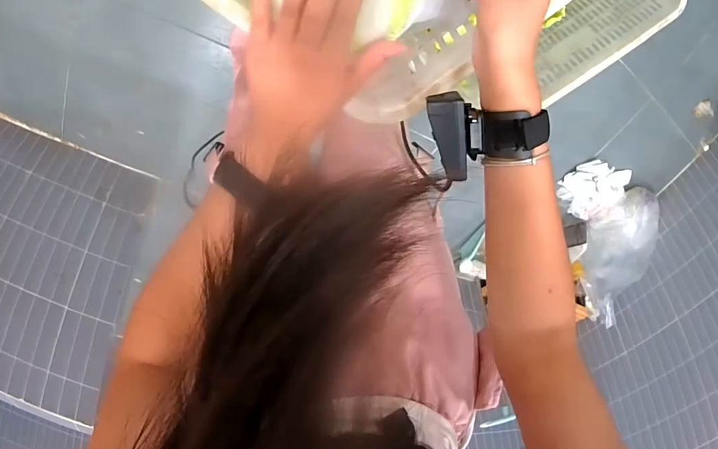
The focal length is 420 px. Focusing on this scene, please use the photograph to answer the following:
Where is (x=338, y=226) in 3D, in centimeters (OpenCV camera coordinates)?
(-0.7, 0.1, 13.5)

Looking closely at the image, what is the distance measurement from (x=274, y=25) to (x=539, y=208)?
0.24 meters

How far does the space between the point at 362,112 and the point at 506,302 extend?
0.709 feet

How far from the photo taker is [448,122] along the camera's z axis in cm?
31.7

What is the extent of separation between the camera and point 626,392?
1.65 metres

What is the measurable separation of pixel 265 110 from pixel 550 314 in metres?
0.28

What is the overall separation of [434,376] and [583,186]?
143.9 centimetres

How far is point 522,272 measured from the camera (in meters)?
0.31

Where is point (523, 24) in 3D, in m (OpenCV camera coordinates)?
(0.121, -0.142, 0.263)

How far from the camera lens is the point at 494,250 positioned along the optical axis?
329mm

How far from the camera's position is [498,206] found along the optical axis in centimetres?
31.7

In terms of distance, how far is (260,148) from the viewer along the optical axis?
1.118 ft

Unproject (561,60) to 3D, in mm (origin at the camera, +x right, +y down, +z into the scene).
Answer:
(461, -356, 813)

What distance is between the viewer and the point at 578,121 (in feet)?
4.36

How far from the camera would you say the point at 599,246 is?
167.2cm

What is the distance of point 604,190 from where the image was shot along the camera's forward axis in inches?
62.35
